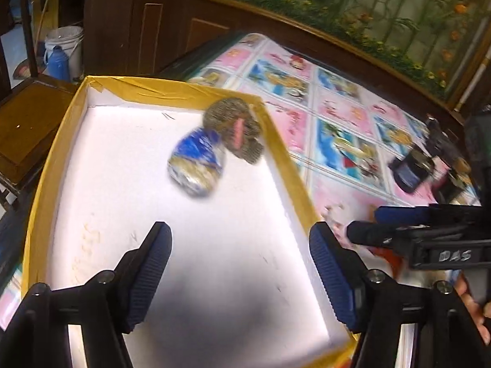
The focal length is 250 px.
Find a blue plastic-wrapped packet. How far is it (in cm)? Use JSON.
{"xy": [195, 162], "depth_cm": 22.9}
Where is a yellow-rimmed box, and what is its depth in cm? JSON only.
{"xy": [240, 323], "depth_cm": 16.9}
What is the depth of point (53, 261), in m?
0.147
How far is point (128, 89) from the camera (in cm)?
28.0
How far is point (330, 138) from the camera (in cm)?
40.8
